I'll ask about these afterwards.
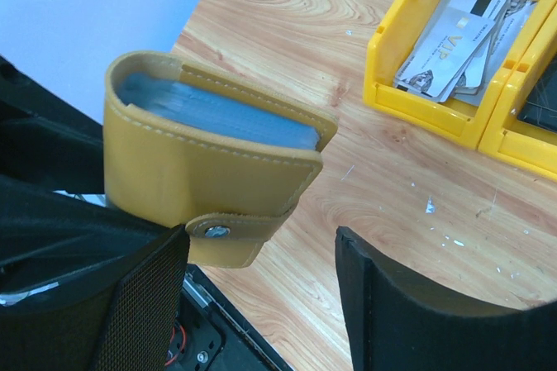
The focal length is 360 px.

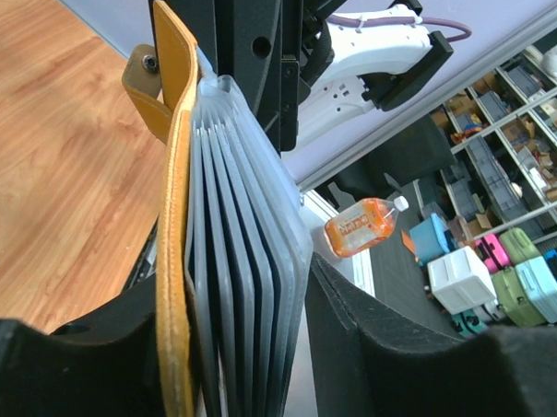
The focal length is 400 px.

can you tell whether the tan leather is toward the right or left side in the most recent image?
Left

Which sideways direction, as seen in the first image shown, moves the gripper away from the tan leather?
Right

